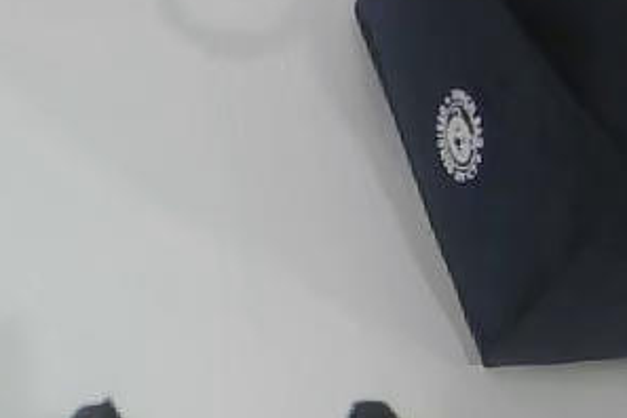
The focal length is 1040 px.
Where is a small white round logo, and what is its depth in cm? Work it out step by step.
Position in the image: (459, 117)
Endpoints: (461, 89), (461, 182)
Apparent size = 182 - 89 = 93 px
Actual size ~ 3.3 cm
Depth = focal length * actual size / apparent size = 1040 * 3.3 / 93 = 36.9 cm
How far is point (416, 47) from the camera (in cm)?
40.6
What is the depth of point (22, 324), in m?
0.40
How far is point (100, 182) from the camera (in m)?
0.44
